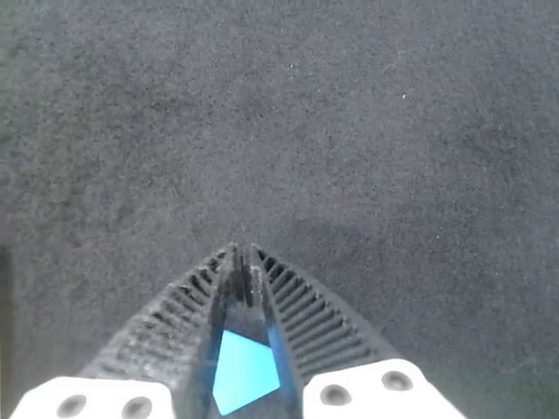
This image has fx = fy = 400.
Which one's further back, the spot at (541, 30) or the spot at (401, 399)?
the spot at (541, 30)
Which one's further back, the spot at (345, 319) or the spot at (510, 344)?
the spot at (510, 344)
Determine the distance from the spot at (541, 30) to the spot at (379, 147).
~3.5 inches
For this image, determine the depth of the spot at (379, 147).
~6.2 inches
How far is the spot at (366, 201) from where the picture was taken?
~6.0 inches
